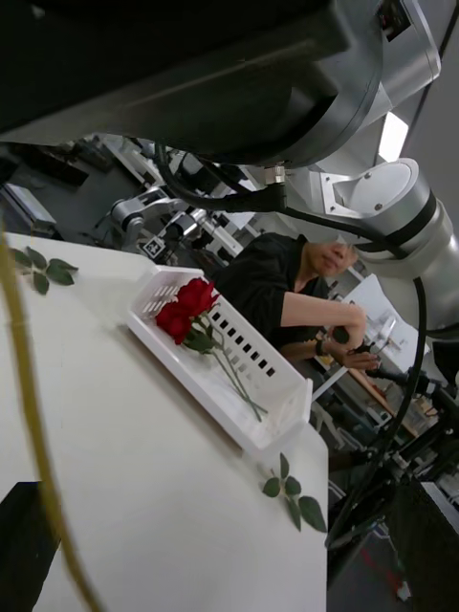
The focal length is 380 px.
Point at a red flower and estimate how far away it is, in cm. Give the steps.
Location: (198, 296)
Opposite edges: (181, 308), (213, 285)
Span in pixels = √((213 - 181)² + (308 - 285)²) = 39 px
Physical span ≈ 7.6 cm
Depth = focal length × physical span / span in pixels = 380 × 7.6 / 39 = 74.1 cm
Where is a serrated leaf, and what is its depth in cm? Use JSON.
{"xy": [311, 511], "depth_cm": 62.4}
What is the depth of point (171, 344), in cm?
72.3
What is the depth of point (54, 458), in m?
0.359
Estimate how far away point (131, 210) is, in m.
2.099
